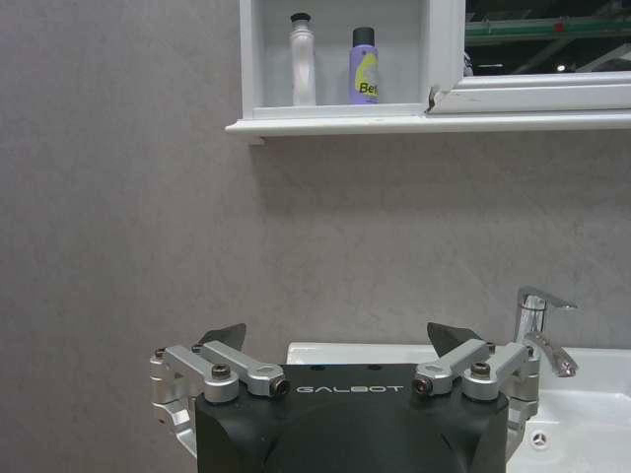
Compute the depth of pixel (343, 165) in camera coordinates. Roughly 675 millimetres.
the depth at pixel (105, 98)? Roughly 699 millimetres.
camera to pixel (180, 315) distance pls Roughly 739 millimetres.
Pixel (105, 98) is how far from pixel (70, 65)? Roughly 87 millimetres.
